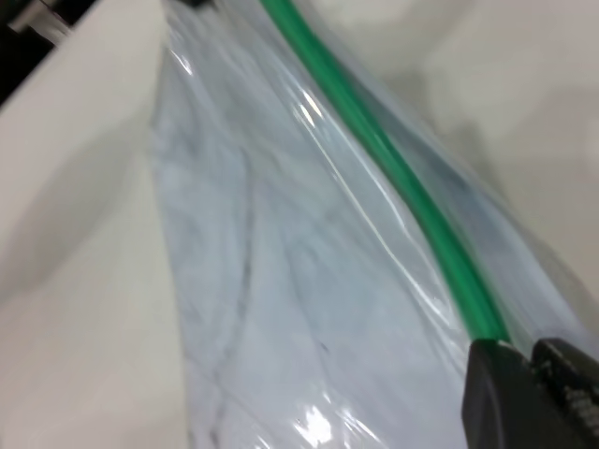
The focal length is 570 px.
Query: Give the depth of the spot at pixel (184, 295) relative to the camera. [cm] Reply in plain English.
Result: Relative to the camera, the spot at pixel (184, 295) sits at a depth of 32.8cm.
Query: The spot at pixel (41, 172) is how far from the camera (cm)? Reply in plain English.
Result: The spot at pixel (41, 172) lies at roughly 49.6cm from the camera.
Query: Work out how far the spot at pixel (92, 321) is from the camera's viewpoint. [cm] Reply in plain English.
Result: Looking through the camera, the spot at pixel (92, 321) is about 36.8cm away.
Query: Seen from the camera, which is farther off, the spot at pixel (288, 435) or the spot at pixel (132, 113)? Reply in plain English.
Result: Of the spot at pixel (288, 435) and the spot at pixel (132, 113), the more distant from the viewpoint is the spot at pixel (132, 113).
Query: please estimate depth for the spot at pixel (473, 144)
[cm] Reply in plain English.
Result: From the viewpoint of this photo, the spot at pixel (473, 144) is 25.6cm away.
